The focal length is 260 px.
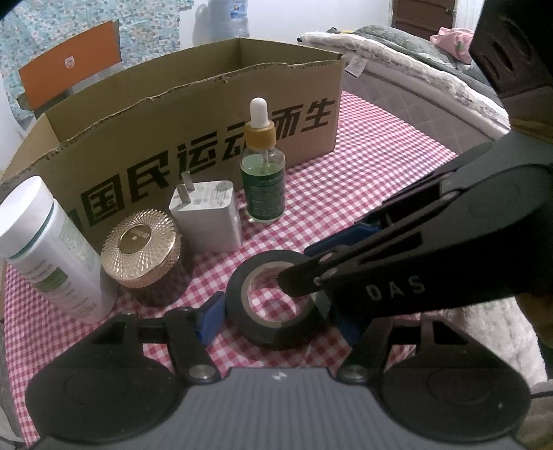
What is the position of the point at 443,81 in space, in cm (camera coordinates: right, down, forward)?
(35.0, -32.2, 39.0)

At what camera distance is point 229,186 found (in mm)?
166

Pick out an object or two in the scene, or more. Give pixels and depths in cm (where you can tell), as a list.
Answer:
- white cylindrical plastic bottle [47, 243]
- red-and-white checked tablecloth [345, 180]: 23.8 cm
- white plug-in charger [207, 217]: 15.8 cm
- pale cardboard core [251, 300]
- ribbed gold lid [141, 245]: 14.1 cm

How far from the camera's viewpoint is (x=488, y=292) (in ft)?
0.145

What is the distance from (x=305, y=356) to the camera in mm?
136

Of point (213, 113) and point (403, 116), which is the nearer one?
point (213, 113)

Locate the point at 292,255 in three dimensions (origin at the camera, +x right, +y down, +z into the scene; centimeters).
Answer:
(1.0, 1.3, 16.5)

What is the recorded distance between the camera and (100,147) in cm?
12.8

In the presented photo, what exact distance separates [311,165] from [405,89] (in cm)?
44.4

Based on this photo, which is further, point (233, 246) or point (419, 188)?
point (233, 246)

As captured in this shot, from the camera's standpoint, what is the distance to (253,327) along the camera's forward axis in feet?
0.442

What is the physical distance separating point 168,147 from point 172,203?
4.0 centimetres

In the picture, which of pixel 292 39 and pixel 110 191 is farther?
pixel 292 39

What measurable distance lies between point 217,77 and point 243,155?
0.057 meters

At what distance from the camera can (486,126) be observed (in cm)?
35.5

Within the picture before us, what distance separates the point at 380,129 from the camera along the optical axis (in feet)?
1.012

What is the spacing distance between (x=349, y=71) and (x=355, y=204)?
0.542 metres

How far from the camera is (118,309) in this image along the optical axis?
0.513ft
